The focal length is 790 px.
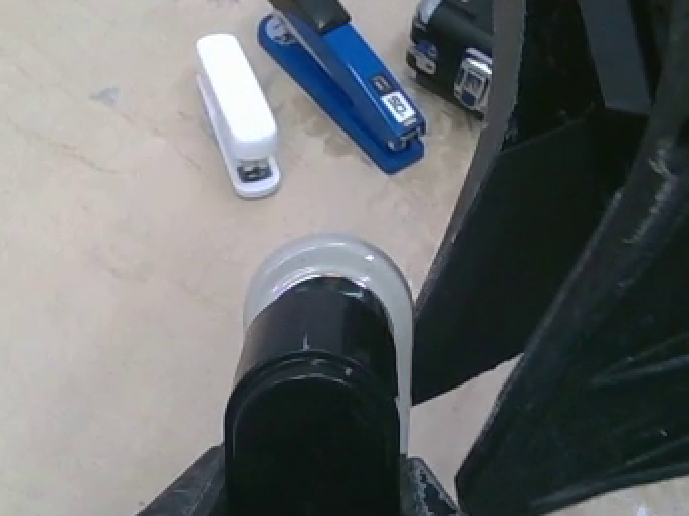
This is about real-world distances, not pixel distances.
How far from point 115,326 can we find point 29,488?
0.322ft

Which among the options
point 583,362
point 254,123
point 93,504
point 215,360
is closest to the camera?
point 583,362

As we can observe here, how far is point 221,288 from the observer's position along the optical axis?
0.454 m

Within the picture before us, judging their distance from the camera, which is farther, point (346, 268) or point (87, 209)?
point (87, 209)

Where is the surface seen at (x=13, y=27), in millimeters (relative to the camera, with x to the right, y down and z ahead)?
(-224, -154, 550)

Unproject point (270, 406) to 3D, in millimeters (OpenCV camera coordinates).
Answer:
(-11, 22, 113)

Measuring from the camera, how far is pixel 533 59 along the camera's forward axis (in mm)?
186

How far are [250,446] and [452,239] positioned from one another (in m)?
0.096

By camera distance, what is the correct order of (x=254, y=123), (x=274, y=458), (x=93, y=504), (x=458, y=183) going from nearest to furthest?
(x=274, y=458), (x=93, y=504), (x=254, y=123), (x=458, y=183)

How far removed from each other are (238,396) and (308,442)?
0.041 feet

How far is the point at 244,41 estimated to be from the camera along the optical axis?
562mm

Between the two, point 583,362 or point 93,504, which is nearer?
point 583,362

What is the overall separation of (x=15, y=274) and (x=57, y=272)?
0.023 metres

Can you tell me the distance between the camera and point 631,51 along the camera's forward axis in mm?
176

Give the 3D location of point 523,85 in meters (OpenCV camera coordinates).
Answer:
(0.042, -0.040, 0.187)

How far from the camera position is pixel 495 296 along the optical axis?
0.654 feet

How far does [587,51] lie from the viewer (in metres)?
0.185

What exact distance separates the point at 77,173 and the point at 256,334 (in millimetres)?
396

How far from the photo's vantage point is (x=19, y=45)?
542 mm

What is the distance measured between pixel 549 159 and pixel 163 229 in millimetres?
321

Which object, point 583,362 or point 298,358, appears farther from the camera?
point 583,362

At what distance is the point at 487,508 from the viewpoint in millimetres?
146

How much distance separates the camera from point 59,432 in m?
0.399
